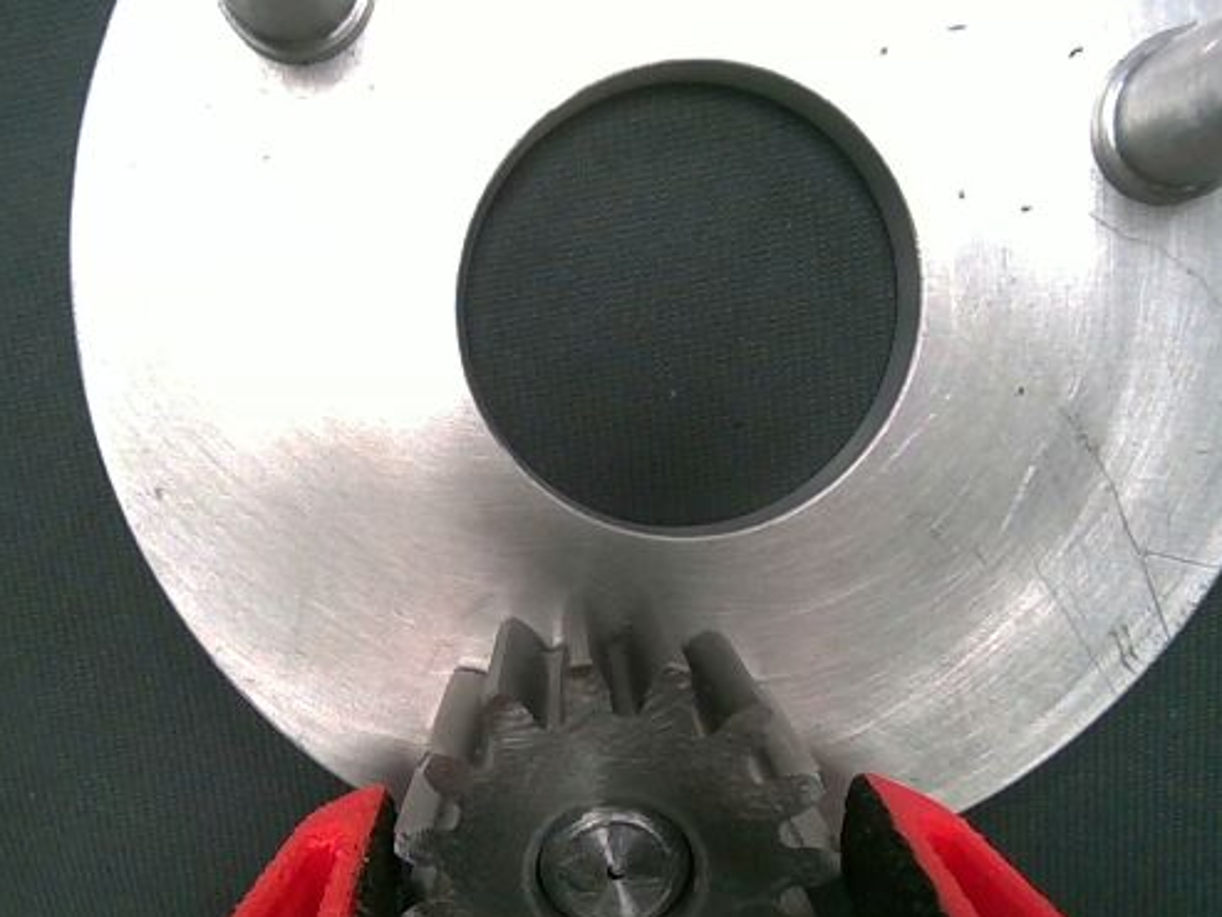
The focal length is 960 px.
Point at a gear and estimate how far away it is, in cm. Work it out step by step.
Position in the image: (613, 876)
Opposite edges: (403, 832), (836, 864)
Apparent size = √((836 − 403)² + (864 − 832)²) = 434 px
True size ≈ 3.9 cm
Depth = focal length × true size / apparent size = 960 × 3.9 / 434 = 8.6 cm
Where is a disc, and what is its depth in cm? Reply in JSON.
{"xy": [286, 551], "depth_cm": 11.2}
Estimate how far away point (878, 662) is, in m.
0.114
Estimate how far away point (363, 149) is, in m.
0.102
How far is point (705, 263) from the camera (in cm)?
11.0
